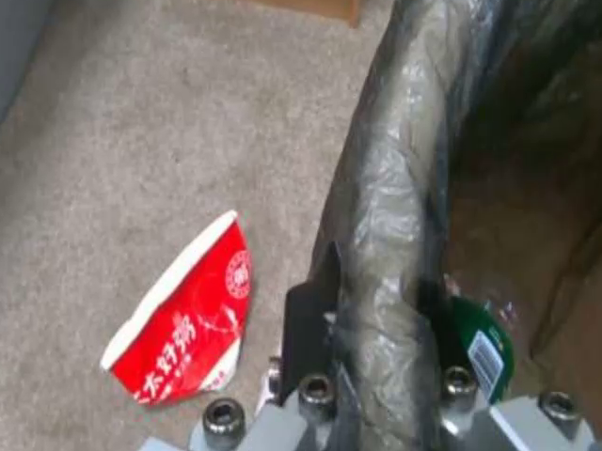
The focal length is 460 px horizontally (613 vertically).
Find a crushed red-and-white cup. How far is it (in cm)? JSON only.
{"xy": [184, 321], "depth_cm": 44.6}
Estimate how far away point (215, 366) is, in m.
0.47
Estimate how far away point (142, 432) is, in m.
0.44
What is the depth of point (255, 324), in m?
0.51
